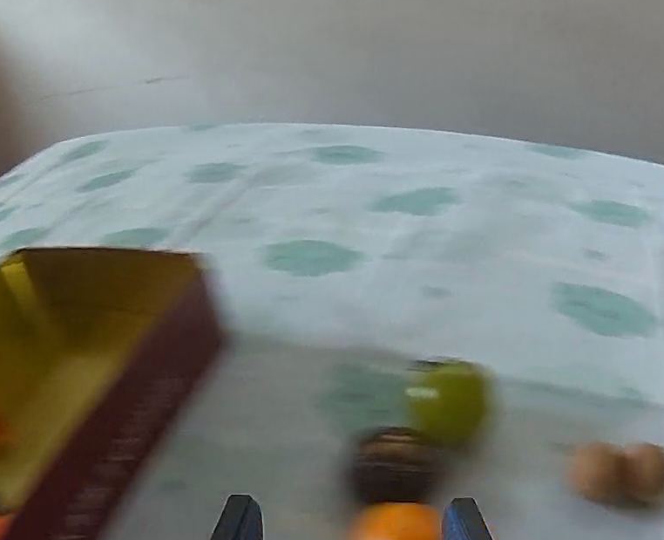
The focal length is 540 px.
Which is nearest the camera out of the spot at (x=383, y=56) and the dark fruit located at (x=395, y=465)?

Of the spot at (x=383, y=56) and the dark fruit located at (x=395, y=465), the lower depth value goes to the dark fruit located at (x=395, y=465).

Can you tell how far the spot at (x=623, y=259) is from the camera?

Measured from the camera, the spot at (x=623, y=259) is 31.7 cm away.

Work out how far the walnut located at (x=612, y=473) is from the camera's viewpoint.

The walnut located at (x=612, y=473) lies at roughly 17.2 cm from the camera.

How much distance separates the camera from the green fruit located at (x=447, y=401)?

The green fruit located at (x=447, y=401) lies at roughly 20.1 cm from the camera.

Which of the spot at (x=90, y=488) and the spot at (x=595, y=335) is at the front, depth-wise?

Of the spot at (x=90, y=488) and the spot at (x=595, y=335), the camera is closer to the spot at (x=90, y=488).

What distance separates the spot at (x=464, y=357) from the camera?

The distance between the camera and the spot at (x=464, y=357) comes out to 25.7 cm.

